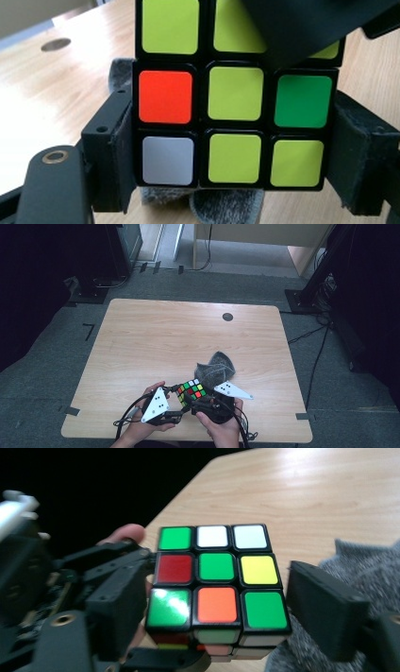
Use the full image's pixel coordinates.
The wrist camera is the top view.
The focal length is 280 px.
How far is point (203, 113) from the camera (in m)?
0.08
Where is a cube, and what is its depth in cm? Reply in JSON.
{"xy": [235, 93], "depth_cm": 8.0}
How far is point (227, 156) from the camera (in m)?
0.09
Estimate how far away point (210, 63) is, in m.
0.08
